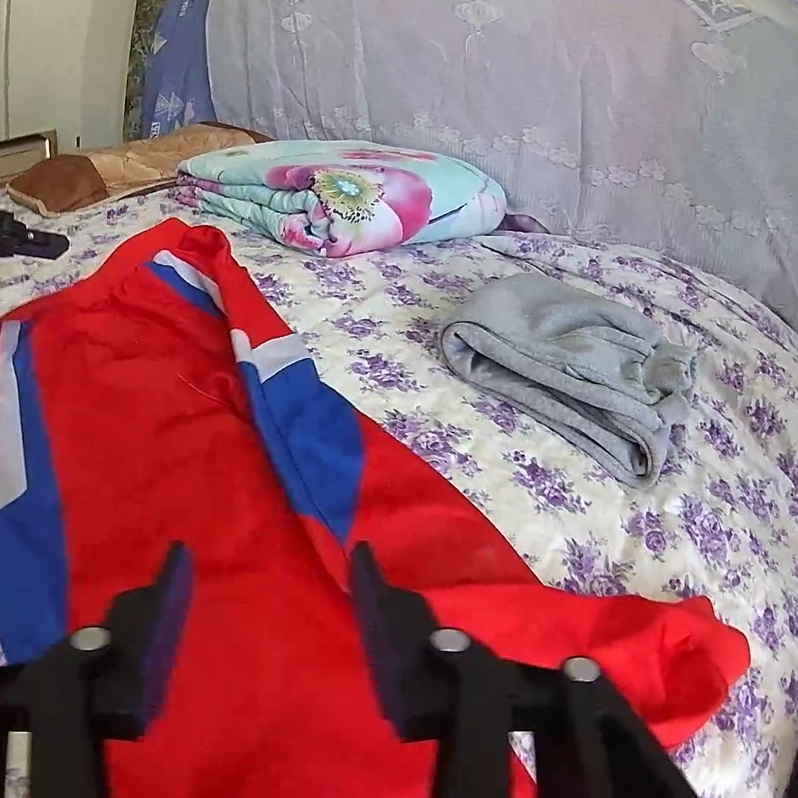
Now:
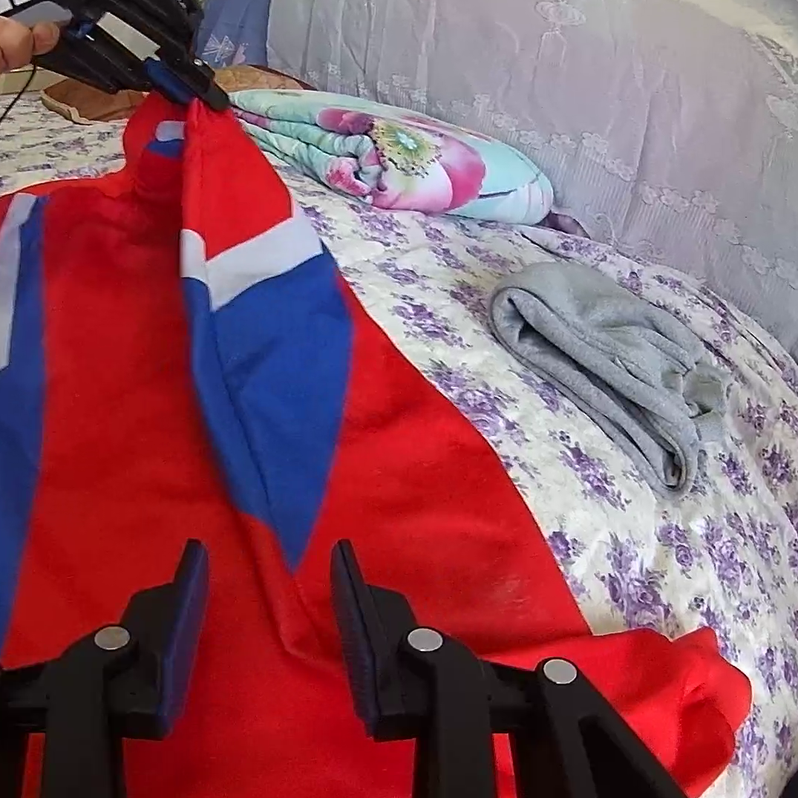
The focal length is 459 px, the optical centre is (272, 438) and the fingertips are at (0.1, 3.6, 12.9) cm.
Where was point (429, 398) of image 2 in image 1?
[389, 446]
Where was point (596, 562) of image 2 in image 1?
[550, 571]
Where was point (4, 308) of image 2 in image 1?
[15, 437]
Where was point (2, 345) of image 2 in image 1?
[20, 471]
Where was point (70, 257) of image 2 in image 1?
[62, 381]
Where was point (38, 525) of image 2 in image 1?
[74, 614]
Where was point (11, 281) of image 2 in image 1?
[15, 411]
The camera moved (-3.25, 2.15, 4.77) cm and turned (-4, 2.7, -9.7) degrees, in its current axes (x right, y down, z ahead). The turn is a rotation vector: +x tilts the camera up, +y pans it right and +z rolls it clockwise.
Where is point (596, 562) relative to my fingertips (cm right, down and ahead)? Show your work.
In image 1: (550, 571)
Lens distortion: too large to triangulate
Depth ≈ 19.2 cm
Right of the camera ≈ 17.2 cm
Down from the camera ≈ 6.6 cm
Offset = (right, down, depth) - fingertips = (17.2, 6.6, 19.2) - (0.1, 3.6, 12.9) = (17.1, 3.0, 6.3) cm
If I closed now, would that point be between the fingertips? no
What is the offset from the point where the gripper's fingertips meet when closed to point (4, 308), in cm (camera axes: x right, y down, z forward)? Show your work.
In image 1: (15, 437)
Lens distortion: too large to triangulate
Depth ≈ 20.4 cm
Right of the camera ≈ -14.1 cm
Down from the camera ≈ -6.8 cm
Offset = (right, down, depth) - fingertips = (-14.1, -6.8, 20.4) - (0.1, 3.6, 12.9) = (-14.2, -10.4, 7.5) cm
If I closed now, would that point be between the fingertips? no
